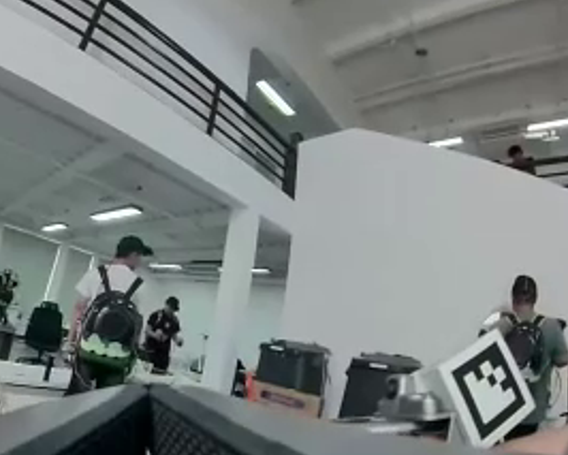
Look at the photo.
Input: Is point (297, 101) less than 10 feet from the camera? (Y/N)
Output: N
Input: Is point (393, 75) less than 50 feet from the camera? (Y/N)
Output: Y
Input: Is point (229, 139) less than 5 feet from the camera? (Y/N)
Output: N
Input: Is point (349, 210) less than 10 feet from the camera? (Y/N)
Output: N
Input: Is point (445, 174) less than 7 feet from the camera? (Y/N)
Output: N
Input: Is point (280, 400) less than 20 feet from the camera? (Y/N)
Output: Y
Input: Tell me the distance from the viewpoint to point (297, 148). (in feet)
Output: 14.7 feet.
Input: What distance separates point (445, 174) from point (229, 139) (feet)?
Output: Roughly 7.9 feet in a straight line.
